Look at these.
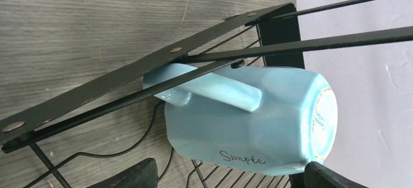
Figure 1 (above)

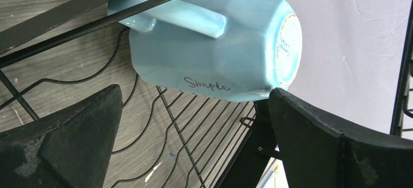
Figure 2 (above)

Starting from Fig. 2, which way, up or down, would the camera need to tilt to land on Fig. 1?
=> up
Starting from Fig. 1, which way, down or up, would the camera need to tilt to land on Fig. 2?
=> down
